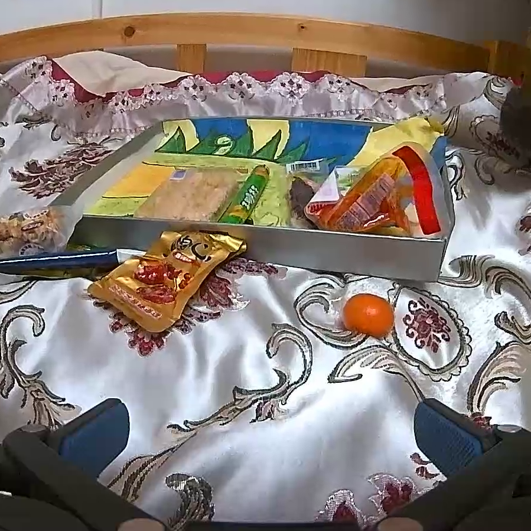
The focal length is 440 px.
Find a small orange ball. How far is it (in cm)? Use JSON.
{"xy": [366, 313], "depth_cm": 27.3}
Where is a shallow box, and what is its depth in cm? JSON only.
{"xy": [317, 250], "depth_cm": 30.7}
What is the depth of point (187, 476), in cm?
18.7
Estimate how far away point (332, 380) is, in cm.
24.0
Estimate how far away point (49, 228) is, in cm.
31.1
